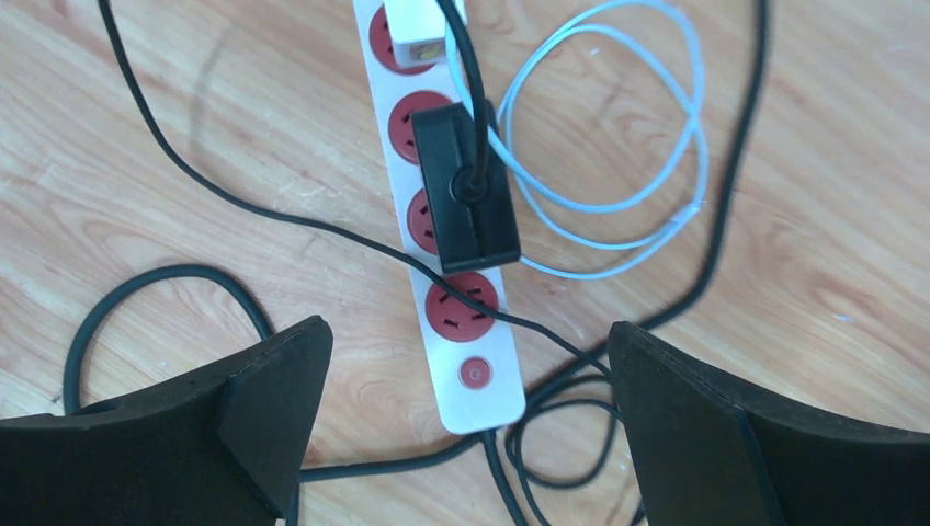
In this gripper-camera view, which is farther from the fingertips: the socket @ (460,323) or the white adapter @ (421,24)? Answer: The white adapter.
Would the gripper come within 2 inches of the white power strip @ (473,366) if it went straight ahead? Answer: No.
